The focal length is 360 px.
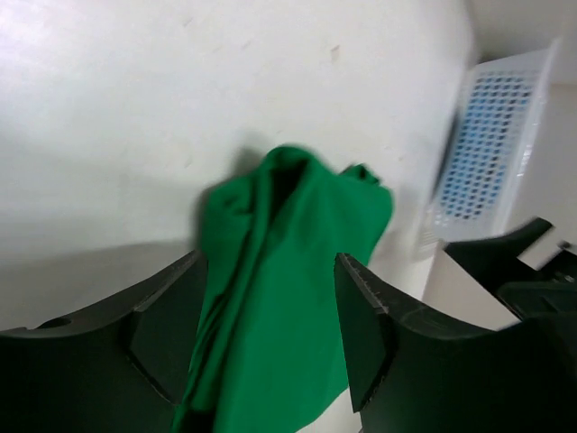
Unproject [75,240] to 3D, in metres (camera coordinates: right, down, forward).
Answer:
(-0.079, 0.008, 0.134)

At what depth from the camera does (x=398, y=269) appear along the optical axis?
54.6 cm

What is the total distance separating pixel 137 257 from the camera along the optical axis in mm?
159

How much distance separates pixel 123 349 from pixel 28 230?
0.247 ft

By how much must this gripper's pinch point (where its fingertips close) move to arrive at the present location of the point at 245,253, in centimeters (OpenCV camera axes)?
(-1.4, 0.1, 3.9)

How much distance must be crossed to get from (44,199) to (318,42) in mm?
178

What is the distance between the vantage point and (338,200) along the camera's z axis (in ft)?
0.78

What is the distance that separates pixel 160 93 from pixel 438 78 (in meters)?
0.40

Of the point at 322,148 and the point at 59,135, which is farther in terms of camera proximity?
the point at 322,148

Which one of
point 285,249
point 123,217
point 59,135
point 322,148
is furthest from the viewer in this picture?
point 322,148

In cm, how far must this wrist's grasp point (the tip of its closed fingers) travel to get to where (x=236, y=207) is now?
4.5

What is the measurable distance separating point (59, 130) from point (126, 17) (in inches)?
1.86

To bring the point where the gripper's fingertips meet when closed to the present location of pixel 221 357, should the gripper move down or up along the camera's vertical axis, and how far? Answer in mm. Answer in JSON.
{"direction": "down", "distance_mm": 60}

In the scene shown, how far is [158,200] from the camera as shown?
15.9cm

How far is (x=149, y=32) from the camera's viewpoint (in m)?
0.13

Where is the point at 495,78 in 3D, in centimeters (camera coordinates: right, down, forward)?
(32.5, -21.5, 53.2)

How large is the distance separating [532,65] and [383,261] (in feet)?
1.16

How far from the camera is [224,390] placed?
19.9 centimetres

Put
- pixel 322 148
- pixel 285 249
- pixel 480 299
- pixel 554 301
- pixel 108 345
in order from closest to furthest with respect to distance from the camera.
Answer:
pixel 108 345 → pixel 285 249 → pixel 322 148 → pixel 554 301 → pixel 480 299

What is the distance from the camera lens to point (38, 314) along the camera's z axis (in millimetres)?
131

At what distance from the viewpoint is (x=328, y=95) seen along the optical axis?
24.8 centimetres

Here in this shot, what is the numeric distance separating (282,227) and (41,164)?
11.6 centimetres

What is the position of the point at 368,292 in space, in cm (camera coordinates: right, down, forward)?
(2.4, 2.0, 9.7)

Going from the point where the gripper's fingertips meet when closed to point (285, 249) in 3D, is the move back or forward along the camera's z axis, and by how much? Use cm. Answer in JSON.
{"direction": "forward", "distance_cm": 5.4}

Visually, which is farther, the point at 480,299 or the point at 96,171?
the point at 480,299

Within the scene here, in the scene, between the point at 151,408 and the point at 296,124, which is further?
the point at 296,124

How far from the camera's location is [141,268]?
16.2 centimetres
